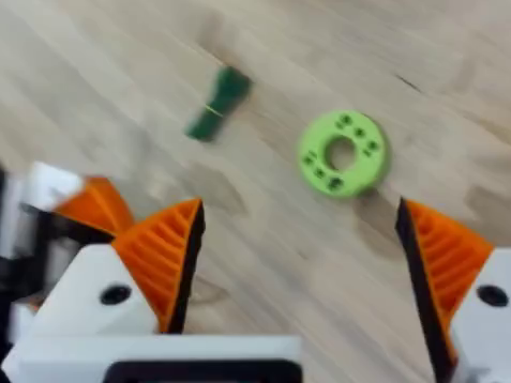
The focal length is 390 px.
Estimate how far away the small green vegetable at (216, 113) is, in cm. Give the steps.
Real size ~ 9.1 cm
Endpoints: (202, 140), (239, 71)
Apparent size = sqrt((239 - 202)**2 + (140 - 71)**2) = 78 px
Depth = focal length * real size / apparent size = 390 * 9.1 / 78 = 45.5 cm
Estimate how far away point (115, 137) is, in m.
0.55
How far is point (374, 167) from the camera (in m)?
0.38
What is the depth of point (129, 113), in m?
0.53
